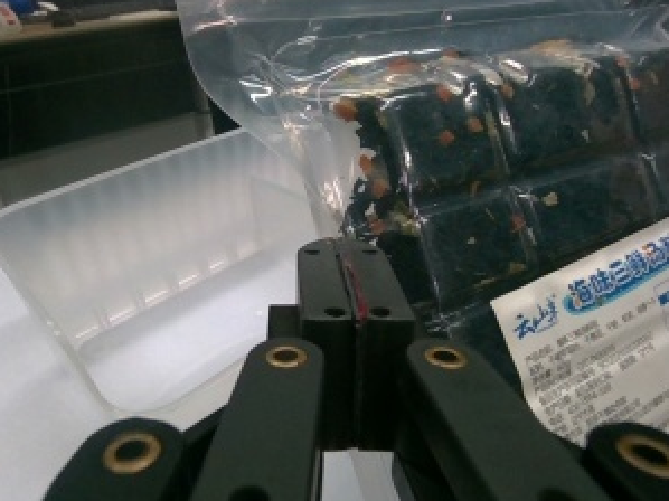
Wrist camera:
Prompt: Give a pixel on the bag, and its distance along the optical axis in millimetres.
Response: (531,153), 155 millimetres

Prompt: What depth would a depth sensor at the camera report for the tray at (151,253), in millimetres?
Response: ~301 millimetres

